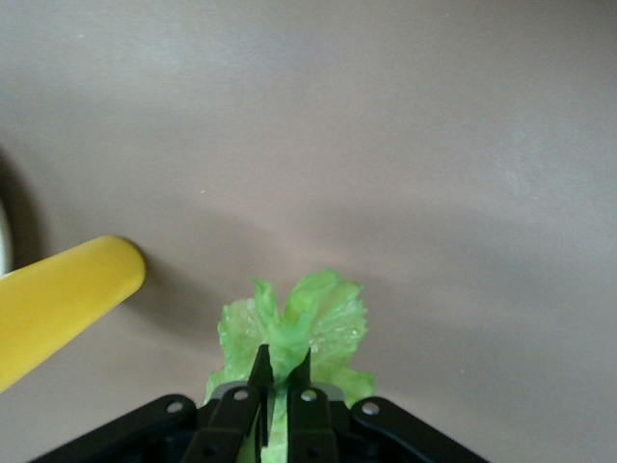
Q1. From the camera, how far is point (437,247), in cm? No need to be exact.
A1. 26 centimetres.

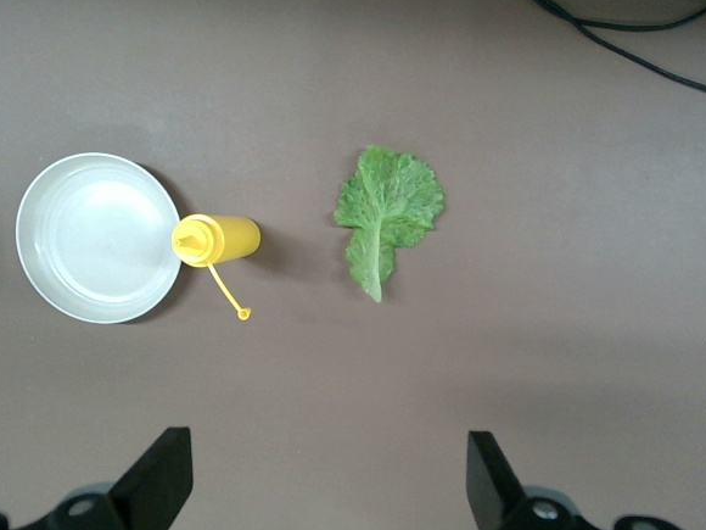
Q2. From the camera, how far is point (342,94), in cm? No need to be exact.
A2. 54 centimetres.

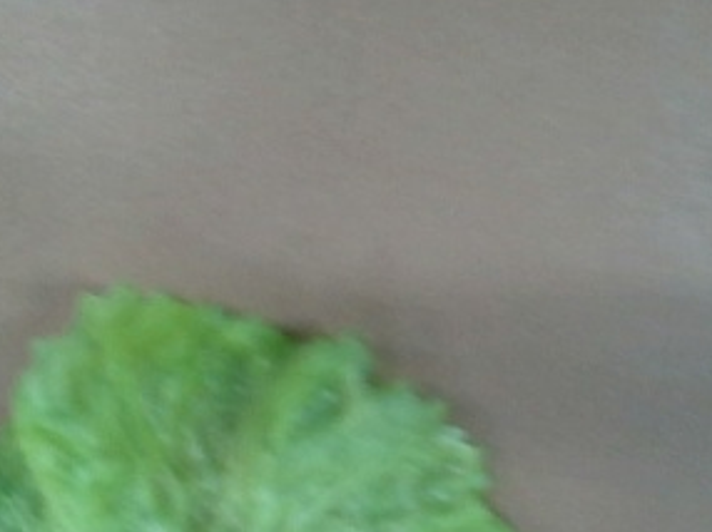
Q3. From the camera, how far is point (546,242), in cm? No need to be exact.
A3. 19 centimetres.

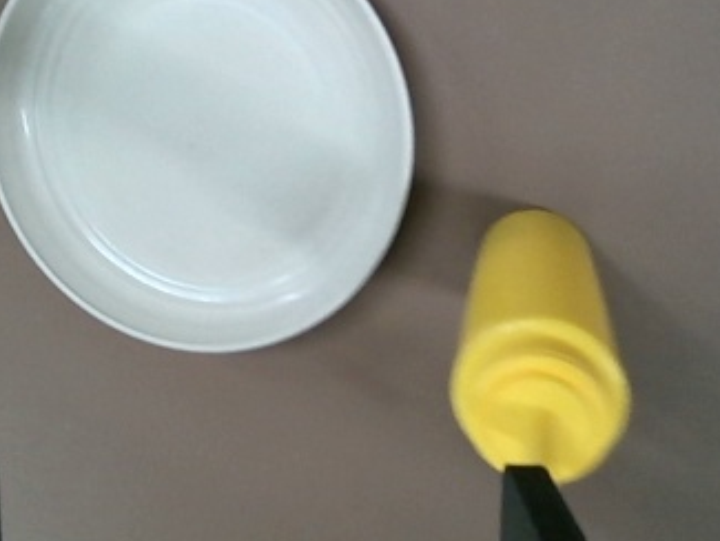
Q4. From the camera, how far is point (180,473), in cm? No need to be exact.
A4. 45 centimetres.

